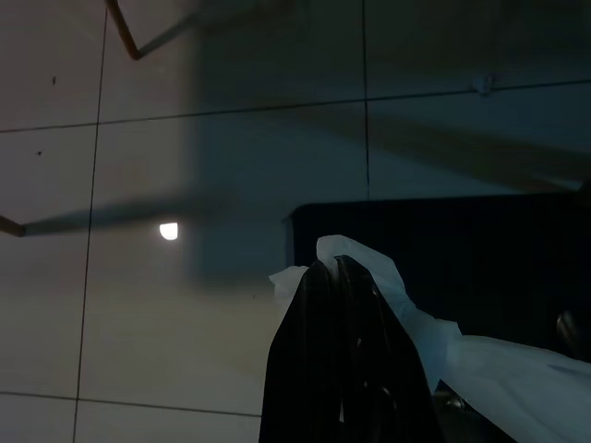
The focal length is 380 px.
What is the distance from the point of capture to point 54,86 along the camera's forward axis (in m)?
0.84

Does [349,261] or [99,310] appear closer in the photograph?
[349,261]

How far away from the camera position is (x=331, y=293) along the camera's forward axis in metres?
0.09

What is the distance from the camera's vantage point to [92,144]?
80.5 cm

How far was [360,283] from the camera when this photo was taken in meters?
0.09

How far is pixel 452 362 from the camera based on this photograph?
0.10 meters

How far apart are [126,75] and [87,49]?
12.5 centimetres

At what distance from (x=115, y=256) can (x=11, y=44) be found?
0.59 meters

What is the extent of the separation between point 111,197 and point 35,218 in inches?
7.56

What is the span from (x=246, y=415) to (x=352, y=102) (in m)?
0.61

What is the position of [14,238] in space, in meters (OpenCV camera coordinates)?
(-0.640, 0.038, 0.813)

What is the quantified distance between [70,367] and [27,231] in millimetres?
315

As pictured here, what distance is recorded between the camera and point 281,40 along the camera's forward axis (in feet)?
2.55

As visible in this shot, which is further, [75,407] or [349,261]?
[75,407]

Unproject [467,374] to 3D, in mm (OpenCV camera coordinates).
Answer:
(47, 43, 104)

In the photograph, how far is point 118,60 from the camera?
81.5 cm

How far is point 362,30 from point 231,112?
30.9 centimetres

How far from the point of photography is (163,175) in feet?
2.52

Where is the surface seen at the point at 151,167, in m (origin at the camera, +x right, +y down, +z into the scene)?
(-0.315, -0.113, 0.775)

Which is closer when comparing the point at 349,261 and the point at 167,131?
the point at 349,261

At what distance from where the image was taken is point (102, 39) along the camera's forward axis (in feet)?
2.71
